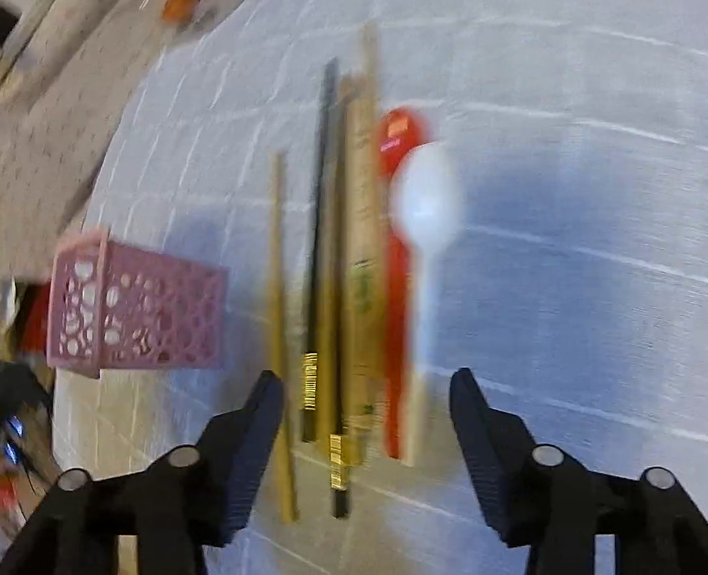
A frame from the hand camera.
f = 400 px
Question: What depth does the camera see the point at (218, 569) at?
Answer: about 235 millimetres

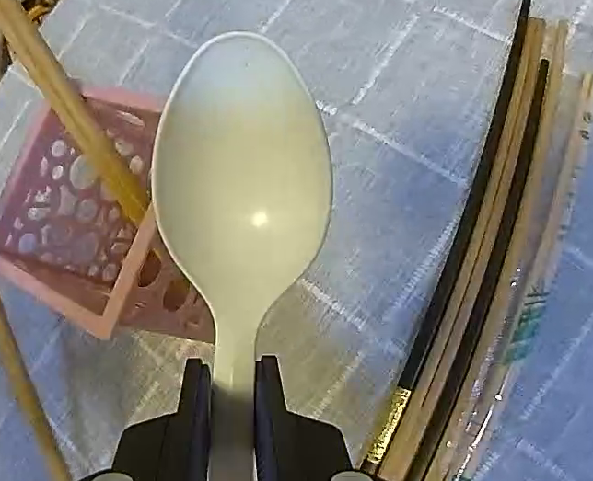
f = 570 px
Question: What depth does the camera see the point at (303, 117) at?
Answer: about 108 millimetres

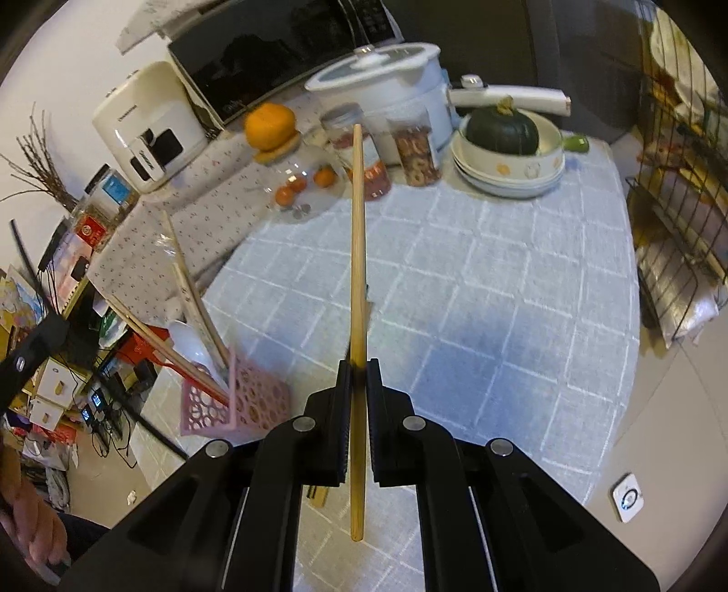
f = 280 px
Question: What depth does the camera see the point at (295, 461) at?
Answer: about 63 millimetres

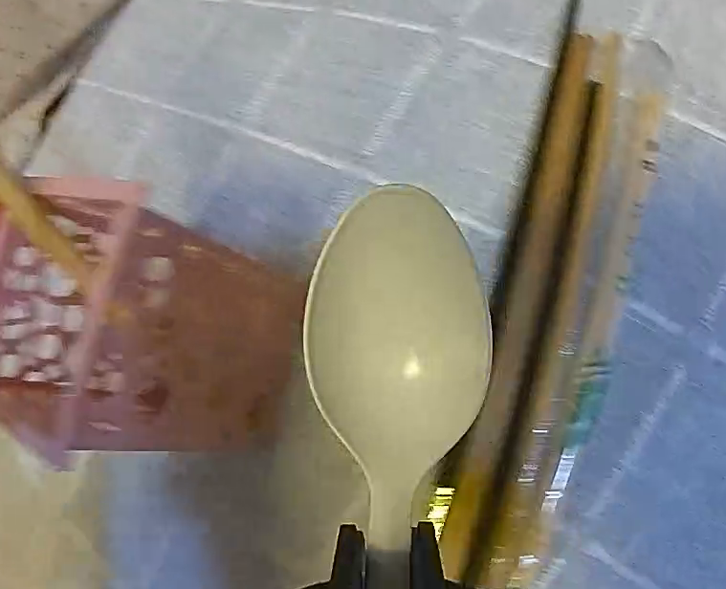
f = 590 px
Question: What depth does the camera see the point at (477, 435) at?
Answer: about 185 millimetres

